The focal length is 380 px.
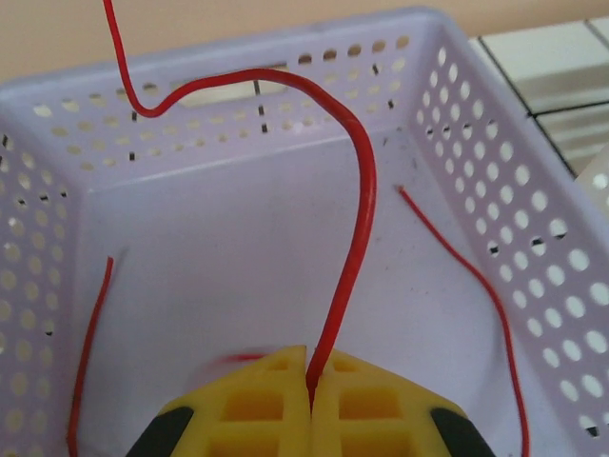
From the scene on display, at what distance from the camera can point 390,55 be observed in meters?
0.23

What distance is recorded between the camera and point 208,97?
22.7 cm

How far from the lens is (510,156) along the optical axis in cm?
17.6

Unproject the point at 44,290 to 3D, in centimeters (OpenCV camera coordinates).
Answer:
(-13.5, 3.1, 19.4)

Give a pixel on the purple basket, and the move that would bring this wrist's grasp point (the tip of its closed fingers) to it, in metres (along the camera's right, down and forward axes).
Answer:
[495,189], offset (0.097, -0.055, 0.098)

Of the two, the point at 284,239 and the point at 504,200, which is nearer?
the point at 504,200

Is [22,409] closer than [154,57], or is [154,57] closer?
[22,409]

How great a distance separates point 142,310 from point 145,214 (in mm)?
65

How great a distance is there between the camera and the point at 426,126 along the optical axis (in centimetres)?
24.5

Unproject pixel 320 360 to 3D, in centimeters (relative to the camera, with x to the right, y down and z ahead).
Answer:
(0.4, 2.6, 7.6)

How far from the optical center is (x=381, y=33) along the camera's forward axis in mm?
213

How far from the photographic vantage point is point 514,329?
0.20 meters

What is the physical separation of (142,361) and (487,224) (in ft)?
0.66

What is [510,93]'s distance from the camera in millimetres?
293

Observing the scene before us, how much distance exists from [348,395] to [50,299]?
19.0cm

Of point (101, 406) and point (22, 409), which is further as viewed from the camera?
point (101, 406)

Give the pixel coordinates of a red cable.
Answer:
(359, 238)

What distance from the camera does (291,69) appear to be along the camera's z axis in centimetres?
21.8

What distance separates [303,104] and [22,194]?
166mm
